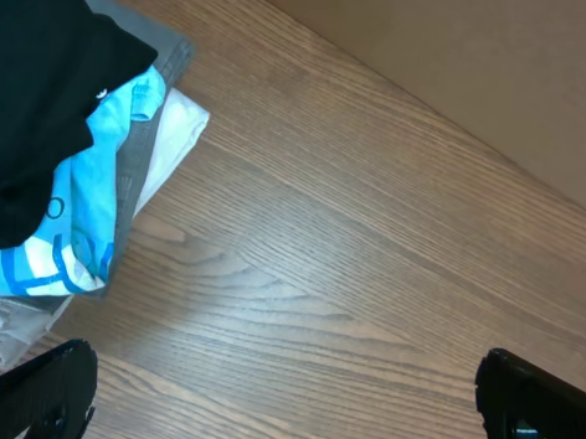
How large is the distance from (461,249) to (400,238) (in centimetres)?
8.1

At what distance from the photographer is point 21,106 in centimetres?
21.7

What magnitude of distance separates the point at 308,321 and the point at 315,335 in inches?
0.62

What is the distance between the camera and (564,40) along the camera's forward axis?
0.304 metres

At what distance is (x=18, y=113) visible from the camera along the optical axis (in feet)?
0.709

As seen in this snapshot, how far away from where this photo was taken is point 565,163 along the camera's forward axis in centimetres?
44.7

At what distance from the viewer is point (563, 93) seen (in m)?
0.355

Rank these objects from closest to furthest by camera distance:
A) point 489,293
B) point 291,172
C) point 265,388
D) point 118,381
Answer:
point 118,381 < point 265,388 < point 291,172 < point 489,293

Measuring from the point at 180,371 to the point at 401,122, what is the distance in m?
0.346

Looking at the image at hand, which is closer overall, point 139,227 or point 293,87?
point 139,227

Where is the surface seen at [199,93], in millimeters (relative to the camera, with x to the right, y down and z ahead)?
(-91, -122, 390)

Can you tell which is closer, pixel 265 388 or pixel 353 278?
pixel 265 388

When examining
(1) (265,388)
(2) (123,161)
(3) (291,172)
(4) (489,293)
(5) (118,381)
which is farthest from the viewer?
(4) (489,293)

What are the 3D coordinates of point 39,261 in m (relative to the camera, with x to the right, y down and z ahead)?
(-0.164, 0.027, 0.257)

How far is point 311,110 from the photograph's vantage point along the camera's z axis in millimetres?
424

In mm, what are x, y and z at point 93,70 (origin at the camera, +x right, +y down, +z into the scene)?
(-122, -92, 245)

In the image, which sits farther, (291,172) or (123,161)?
(291,172)

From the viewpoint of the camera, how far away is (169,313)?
36.1 centimetres

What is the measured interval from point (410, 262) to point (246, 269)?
181mm

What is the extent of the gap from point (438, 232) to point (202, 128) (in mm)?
280

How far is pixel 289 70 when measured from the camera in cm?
42.2

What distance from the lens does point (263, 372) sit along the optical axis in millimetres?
381

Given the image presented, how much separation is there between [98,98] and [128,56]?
34 millimetres
